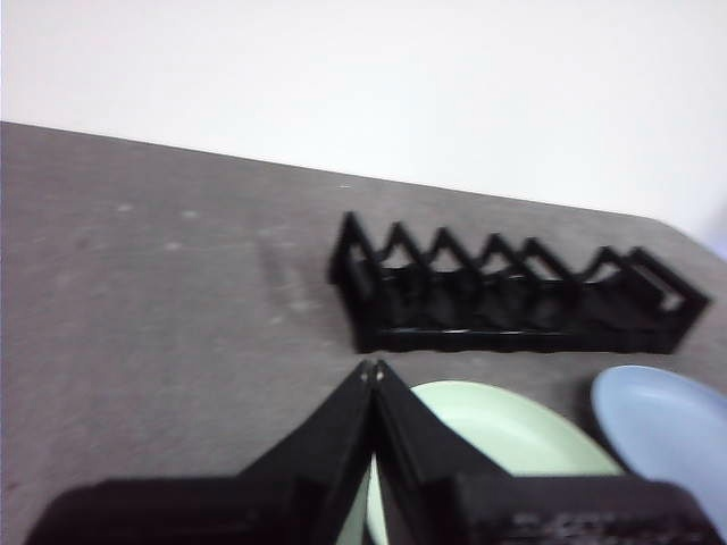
Operator: Can you tell me which is farther away, the rack at <510, 295> or the green plate at <501, 438>?
(A) the rack
(B) the green plate
Robot: A
Operator: Camera-to-pixel <678, 359> range?
(A) 0.593 m
(B) 0.417 m
Robot: A
Operator: Is pixel <493, 65> further away from the camera than pixel <141, 44>?
(A) No
(B) Yes
Robot: B
Operator: I'd like the distance from the camera to pixel <167, 319>.
(A) 0.133 m
(B) 0.407 m
(C) 0.233 m
Robot: B
